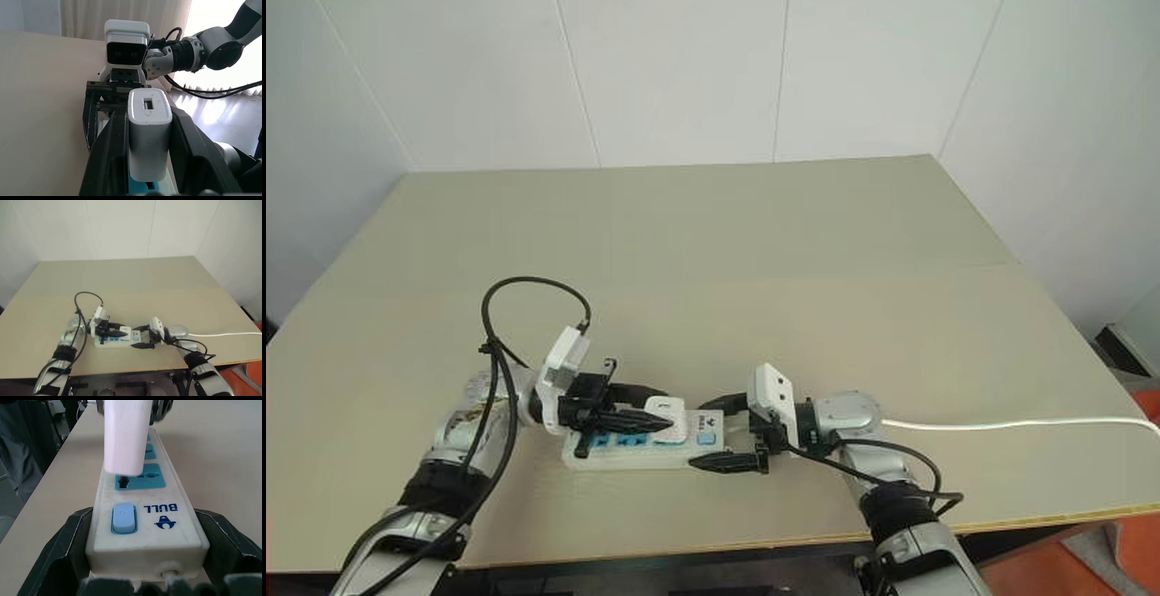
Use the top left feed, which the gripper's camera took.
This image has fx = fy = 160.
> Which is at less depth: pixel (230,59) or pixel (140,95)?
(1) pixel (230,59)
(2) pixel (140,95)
2
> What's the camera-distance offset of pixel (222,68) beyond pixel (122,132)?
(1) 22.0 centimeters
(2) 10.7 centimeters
1
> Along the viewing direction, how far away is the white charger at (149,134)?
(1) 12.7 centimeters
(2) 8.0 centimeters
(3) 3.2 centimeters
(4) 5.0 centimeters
2
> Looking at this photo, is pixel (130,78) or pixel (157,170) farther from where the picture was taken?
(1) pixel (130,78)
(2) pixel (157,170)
1
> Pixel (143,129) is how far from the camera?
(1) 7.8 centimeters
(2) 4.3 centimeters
1
